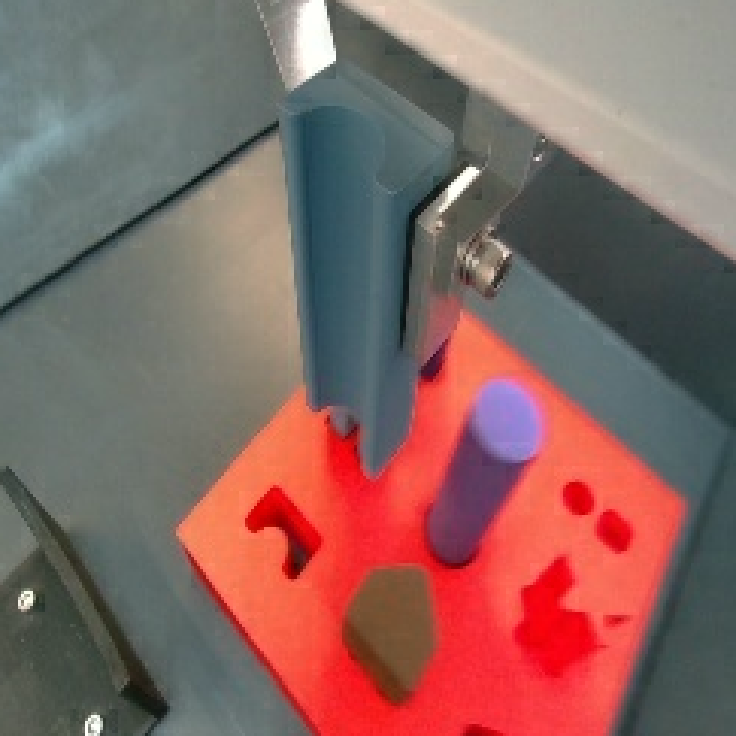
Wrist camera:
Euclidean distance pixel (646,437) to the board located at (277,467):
30.3 cm
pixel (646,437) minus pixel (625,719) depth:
9.7 cm
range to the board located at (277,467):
29.7 cm
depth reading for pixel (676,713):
28.6 cm
